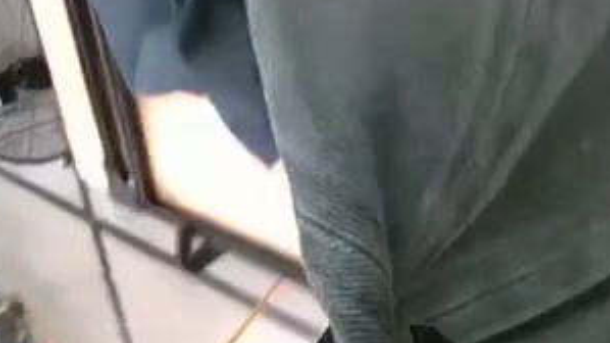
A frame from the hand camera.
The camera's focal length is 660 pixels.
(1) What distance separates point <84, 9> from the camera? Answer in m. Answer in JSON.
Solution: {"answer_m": 0.79}
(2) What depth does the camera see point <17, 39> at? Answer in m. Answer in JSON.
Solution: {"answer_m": 2.07}
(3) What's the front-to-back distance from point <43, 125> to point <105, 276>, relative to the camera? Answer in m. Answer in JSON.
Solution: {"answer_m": 1.08}
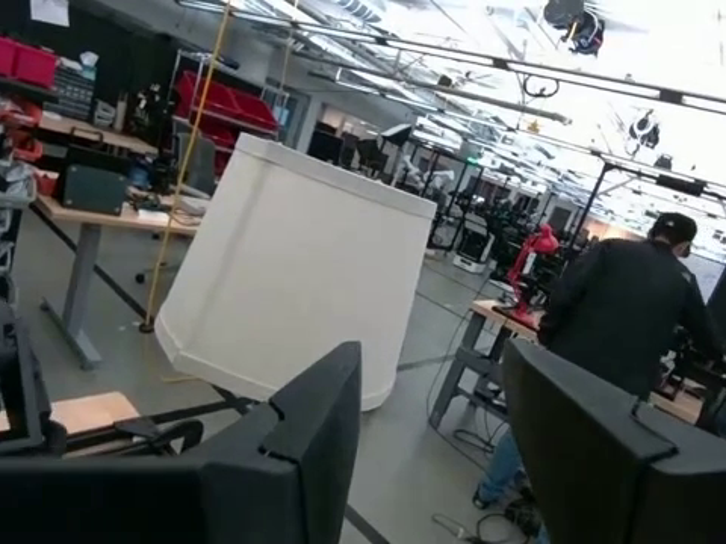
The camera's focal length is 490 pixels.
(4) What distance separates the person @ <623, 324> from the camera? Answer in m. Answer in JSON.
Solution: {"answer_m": 1.74}
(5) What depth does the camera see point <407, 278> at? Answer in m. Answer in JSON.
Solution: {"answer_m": 0.45}
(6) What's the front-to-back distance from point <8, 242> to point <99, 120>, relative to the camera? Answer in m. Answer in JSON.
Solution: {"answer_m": 2.83}
